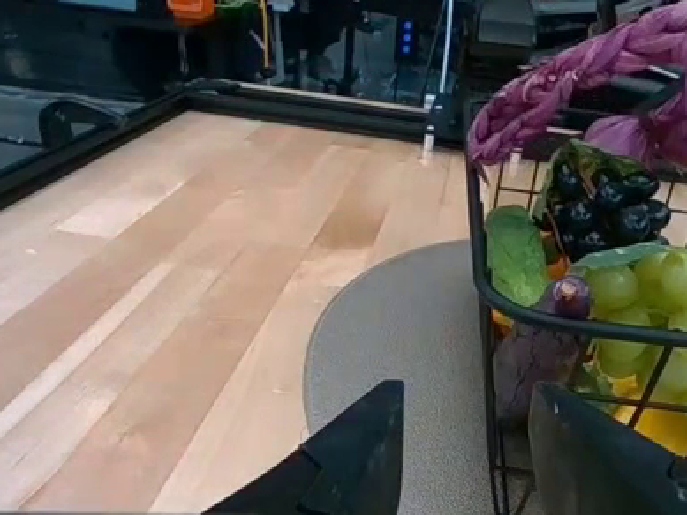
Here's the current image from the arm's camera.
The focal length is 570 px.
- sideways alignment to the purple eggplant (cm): right 3.7
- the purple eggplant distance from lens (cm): 26.3
